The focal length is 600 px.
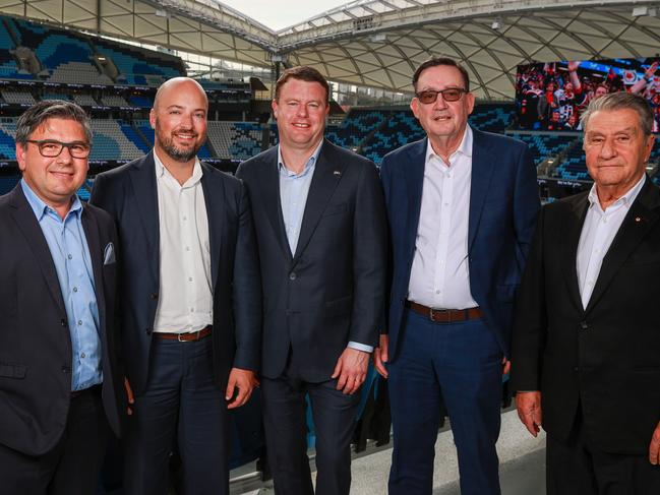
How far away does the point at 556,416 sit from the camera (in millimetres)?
2453

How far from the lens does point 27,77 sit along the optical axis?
28.9 m

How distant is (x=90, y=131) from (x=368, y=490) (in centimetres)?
229

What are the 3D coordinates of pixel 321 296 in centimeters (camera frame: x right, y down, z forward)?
(-4, 21, 261)

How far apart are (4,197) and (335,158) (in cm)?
132

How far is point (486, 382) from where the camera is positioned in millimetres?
2715

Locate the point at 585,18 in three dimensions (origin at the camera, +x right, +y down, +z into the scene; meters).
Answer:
(9.58, -8.59, 22.58)

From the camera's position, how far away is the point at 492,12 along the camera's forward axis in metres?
20.6

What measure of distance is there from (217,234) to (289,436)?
952mm

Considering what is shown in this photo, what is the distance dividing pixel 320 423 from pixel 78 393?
1022mm

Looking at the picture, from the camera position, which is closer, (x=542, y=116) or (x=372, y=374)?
(x=372, y=374)

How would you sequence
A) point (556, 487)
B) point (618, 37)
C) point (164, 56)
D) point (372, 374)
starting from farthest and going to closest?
point (164, 56) → point (618, 37) → point (372, 374) → point (556, 487)

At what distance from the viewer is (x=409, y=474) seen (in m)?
2.87

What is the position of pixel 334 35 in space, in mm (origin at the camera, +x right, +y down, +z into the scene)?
(183, -9584, 27125)

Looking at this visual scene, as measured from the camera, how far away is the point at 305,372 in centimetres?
263

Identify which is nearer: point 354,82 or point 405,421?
point 405,421

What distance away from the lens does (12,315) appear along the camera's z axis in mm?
1995

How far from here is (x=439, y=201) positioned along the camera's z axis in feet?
9.12

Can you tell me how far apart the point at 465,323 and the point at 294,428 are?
0.90m

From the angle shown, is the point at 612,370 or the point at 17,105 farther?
the point at 17,105

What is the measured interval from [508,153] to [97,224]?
1790 millimetres

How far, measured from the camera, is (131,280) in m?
2.45

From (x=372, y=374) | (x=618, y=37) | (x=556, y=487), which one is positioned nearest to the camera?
(x=556, y=487)
